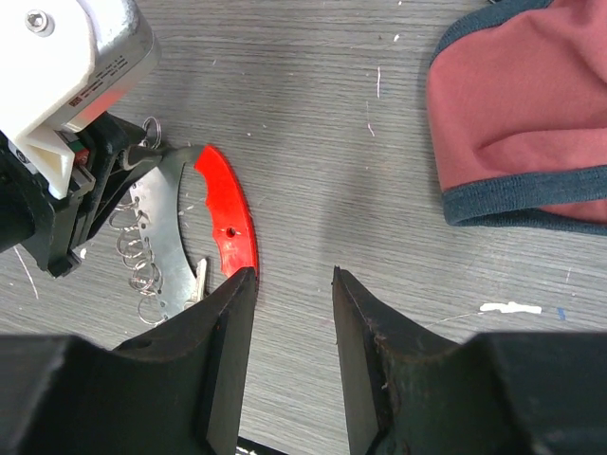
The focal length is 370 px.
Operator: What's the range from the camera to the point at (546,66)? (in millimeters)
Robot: 176 millimeters
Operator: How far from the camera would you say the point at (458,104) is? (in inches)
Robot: 7.2 inches
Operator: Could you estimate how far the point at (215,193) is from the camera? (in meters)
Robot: 0.250 meters
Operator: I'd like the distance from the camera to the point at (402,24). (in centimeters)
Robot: 20.3 centimeters
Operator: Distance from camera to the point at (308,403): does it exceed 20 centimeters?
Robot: Yes
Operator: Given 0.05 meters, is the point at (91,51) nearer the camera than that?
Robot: No
